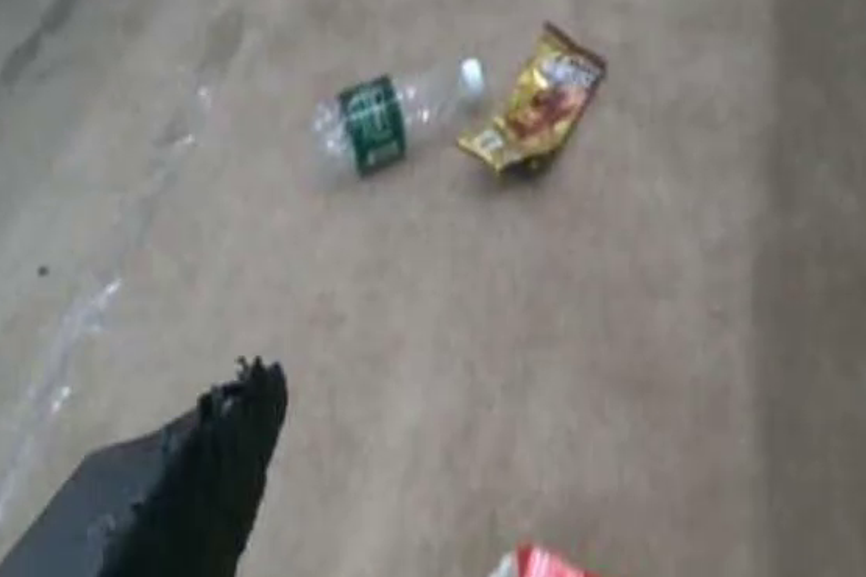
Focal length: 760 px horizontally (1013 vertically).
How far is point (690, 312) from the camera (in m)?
0.643
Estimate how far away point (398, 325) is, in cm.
67.7
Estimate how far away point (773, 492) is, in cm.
54.8
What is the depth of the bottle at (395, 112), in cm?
75.2
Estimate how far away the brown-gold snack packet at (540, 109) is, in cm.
81.4
